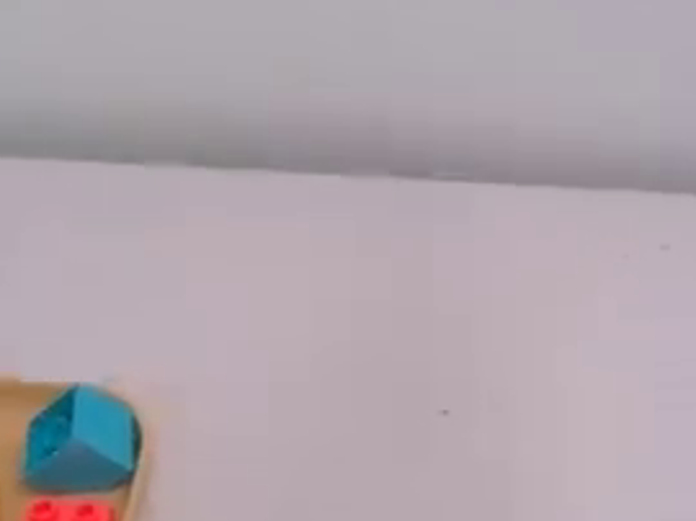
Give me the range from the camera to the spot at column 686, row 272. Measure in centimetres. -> 51.9 centimetres
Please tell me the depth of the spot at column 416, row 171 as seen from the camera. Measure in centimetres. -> 60.5 centimetres
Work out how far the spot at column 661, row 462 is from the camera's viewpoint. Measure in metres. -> 0.414 metres
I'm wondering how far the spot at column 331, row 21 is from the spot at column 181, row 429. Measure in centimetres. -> 24.7 centimetres
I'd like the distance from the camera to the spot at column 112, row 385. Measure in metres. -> 0.438 metres
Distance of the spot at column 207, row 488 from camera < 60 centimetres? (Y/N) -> Y
